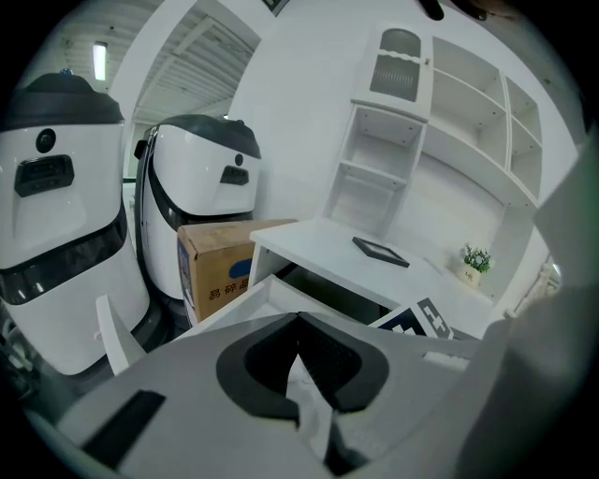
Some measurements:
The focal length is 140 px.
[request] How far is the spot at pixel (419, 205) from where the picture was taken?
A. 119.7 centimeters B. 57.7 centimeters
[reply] B
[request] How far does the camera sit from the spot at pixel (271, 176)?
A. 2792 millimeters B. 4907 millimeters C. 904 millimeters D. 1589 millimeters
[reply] C
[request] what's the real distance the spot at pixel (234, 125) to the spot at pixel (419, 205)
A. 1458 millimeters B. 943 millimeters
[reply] B
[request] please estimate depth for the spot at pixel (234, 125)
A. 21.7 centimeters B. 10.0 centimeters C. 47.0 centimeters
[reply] C
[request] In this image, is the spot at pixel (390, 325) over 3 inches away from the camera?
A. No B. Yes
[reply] B
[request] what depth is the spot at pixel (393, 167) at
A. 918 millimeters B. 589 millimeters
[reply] B
